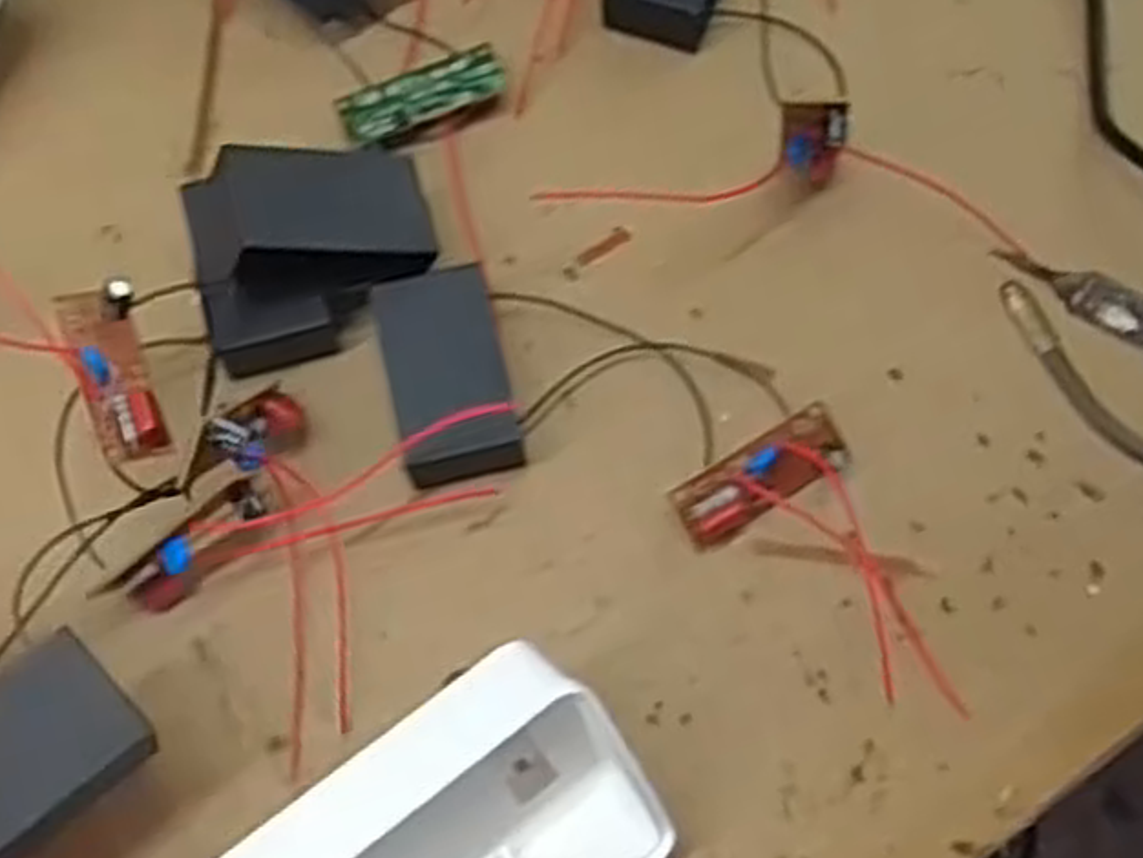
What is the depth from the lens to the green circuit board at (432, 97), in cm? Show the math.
Opposite edges: (342, 129), (506, 68)
True size parallel to the image plane ≈ 4.6 cm
Size in pixels = sqrt((506 - 342)^2 + (129 - 68)^2) = 175 px
Focal length ≈ 1330 px
Distance from the camera = focal length * true size / size in pixels = 1330 * 4.6 / 175 = 35.0 cm
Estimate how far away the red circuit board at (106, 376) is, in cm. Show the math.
Opposite edges: (90, 291), (137, 460)
True size parallel to the image plane ≈ 3.8 cm
Size in pixels = sqrt((137 - 90)^2 + (460 - 291)^2) = 175 px
Distance from the camera = focal length * true size / size in pixels = 1330 * 3.8 / 175 = 28.9 cm
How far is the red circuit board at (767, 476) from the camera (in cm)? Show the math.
Opposite edges: (682, 527), (837, 429)
True size parallel to the image plane ≈ 4.3 cm
Size in pixels = sqrt((837 - 682)^2 + (527 - 429)^2) = 183 px
Distance from the camera = focal length * true size / size in pixels = 1330 * 4.3 / 183 = 31.3 cm
